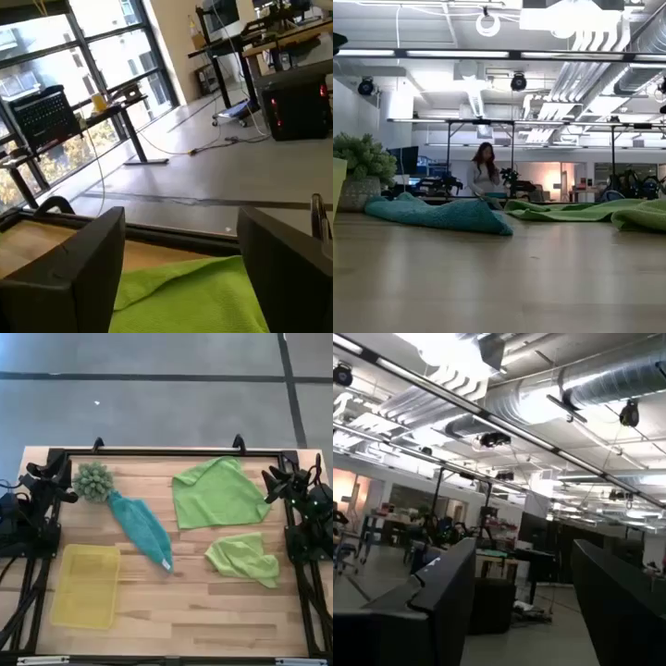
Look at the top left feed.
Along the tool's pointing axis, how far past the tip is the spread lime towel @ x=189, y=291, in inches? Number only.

6.1

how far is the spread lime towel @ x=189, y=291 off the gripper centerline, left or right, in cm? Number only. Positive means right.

2.6

